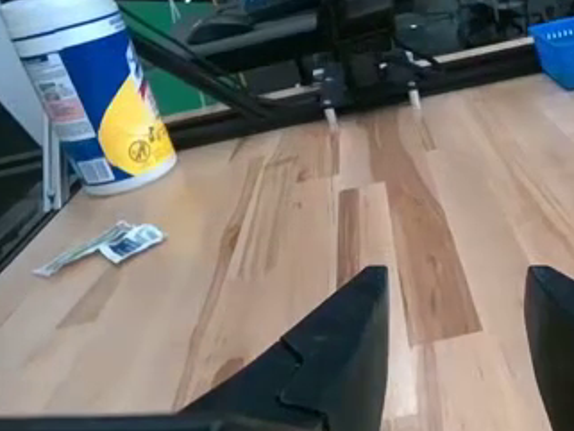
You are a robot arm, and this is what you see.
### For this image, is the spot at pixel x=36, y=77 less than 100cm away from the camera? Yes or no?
Yes.

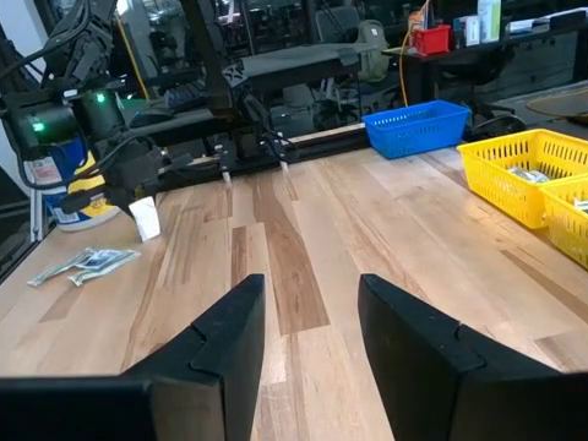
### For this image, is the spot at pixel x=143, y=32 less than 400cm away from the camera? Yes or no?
Yes.

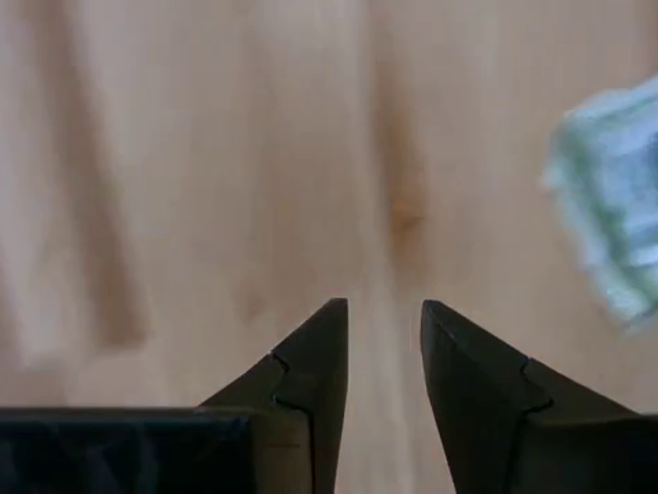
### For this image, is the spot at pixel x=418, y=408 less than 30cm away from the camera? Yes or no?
Yes.

